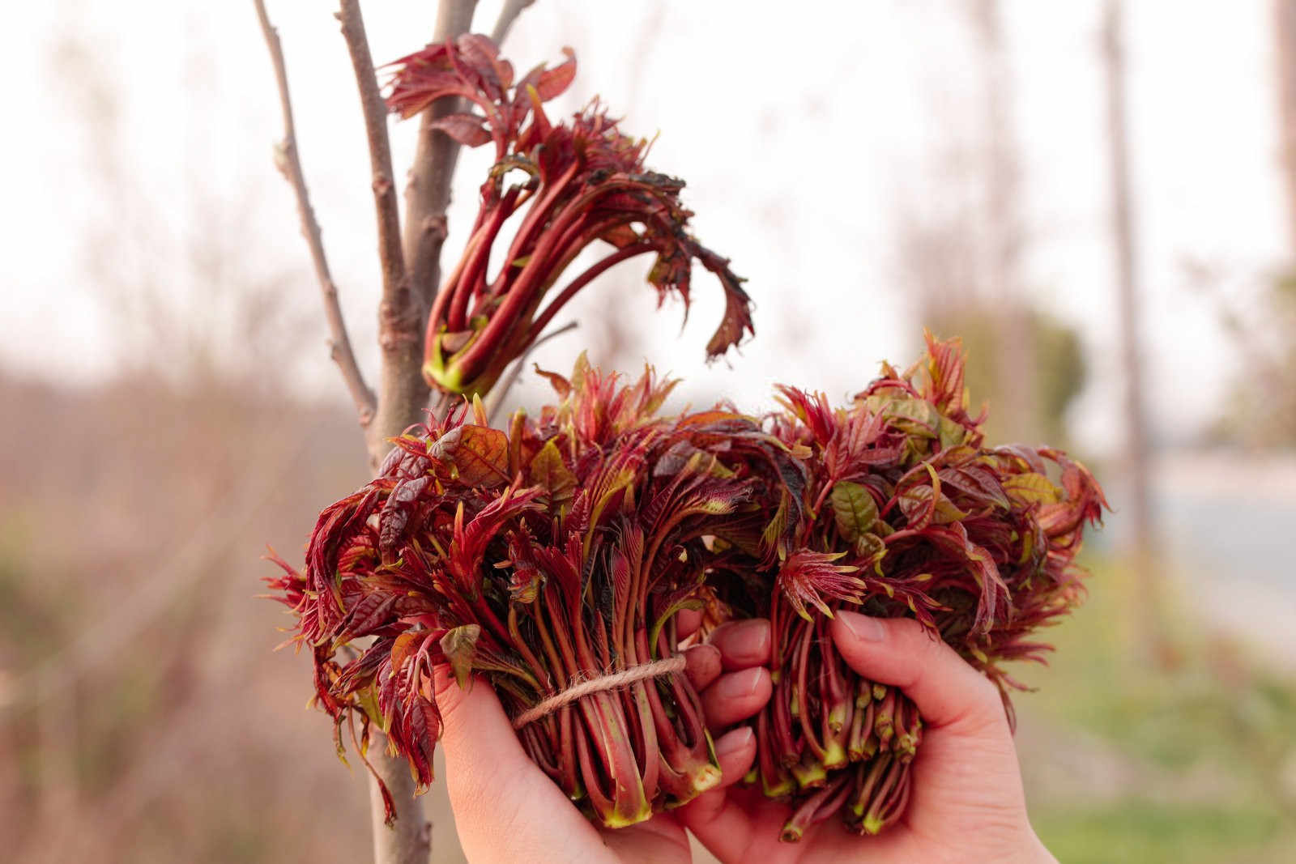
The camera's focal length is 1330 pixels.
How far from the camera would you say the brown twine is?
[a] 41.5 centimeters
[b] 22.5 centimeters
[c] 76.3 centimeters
a
